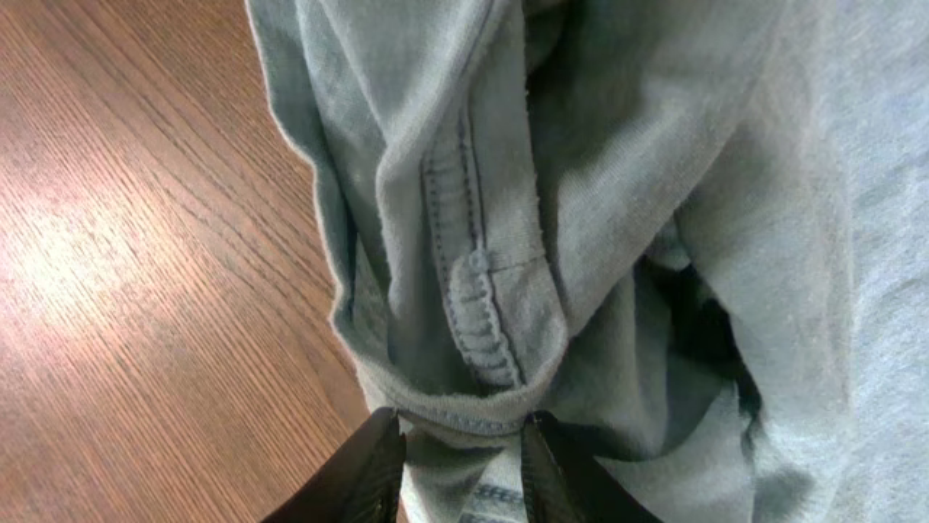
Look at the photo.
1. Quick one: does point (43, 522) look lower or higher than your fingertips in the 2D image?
Lower
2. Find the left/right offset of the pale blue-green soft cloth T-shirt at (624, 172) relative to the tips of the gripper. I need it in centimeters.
Right by 2.7 cm
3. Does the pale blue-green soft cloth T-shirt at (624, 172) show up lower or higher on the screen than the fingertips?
Higher
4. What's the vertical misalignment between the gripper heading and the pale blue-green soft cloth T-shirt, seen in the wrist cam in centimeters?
Up by 5.2 cm
